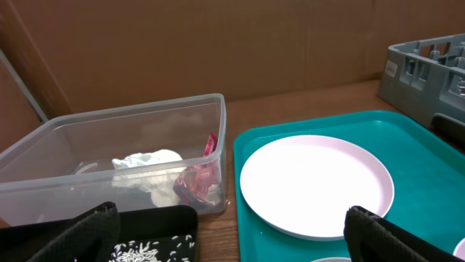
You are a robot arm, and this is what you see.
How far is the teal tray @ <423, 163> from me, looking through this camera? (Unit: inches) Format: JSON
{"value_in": 12.7}
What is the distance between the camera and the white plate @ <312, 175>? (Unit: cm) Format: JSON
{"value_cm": 33.1}
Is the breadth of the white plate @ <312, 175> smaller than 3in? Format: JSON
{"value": false}
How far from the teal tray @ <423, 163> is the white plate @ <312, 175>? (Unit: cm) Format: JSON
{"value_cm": 15.4}
